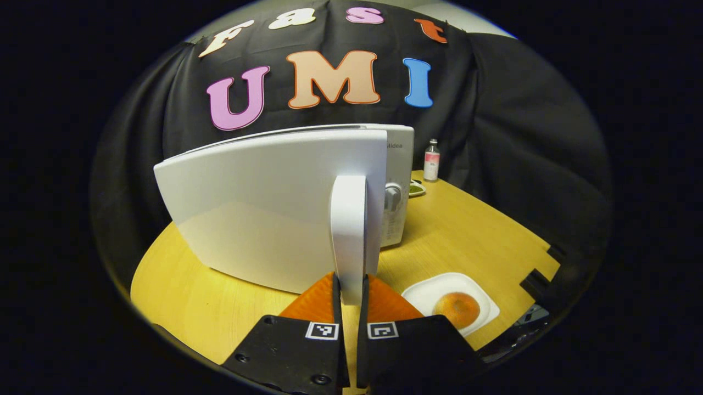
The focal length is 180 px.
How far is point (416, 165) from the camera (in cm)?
72.7
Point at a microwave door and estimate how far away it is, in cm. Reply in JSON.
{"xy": [268, 203], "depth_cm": 13.0}
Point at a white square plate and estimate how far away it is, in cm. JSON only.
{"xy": [428, 291], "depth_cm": 22.4}
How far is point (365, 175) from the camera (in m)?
0.11
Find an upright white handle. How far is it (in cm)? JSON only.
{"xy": [349, 230], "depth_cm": 9.7}
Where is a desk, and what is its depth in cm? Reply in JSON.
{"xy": [472, 241], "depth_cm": 31.5}
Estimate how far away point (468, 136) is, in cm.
68.8
